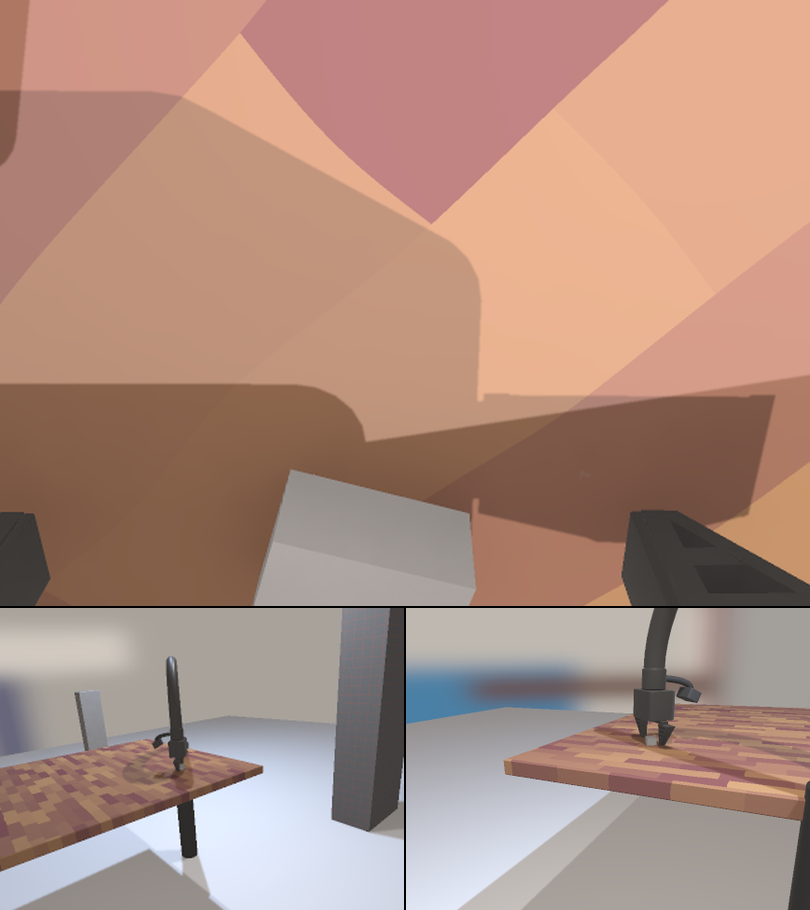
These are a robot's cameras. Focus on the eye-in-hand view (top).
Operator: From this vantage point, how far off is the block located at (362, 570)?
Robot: Somewhere near 3.8 in.
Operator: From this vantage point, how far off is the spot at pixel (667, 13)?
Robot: Somewhere near 3.3 in.
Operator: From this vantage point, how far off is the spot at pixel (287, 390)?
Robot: Somewhere near 4.0 in.
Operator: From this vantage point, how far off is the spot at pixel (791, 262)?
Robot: Somewhere near 3.7 in.
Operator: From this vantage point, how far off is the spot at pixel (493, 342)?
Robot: Somewhere near 3.9 in.
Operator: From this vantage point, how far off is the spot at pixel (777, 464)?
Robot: Somewhere near 4.2 in.
